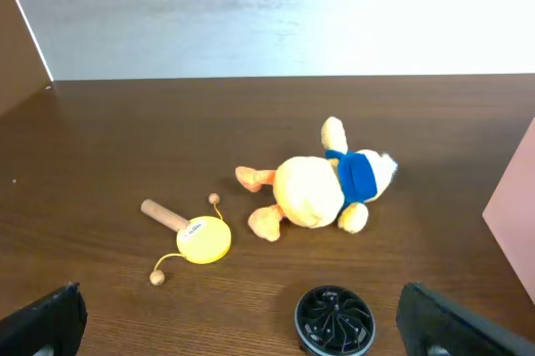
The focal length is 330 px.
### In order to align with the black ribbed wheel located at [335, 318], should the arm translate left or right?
Right

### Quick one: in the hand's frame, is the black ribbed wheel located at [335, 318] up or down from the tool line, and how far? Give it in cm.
Down: 10.3 cm

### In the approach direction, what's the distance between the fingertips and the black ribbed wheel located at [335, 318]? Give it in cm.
8.7 cm

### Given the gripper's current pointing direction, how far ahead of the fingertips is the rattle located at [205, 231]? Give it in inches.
7.4 in

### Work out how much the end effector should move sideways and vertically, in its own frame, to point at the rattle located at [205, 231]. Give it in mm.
Left: 36 mm, down: 103 mm

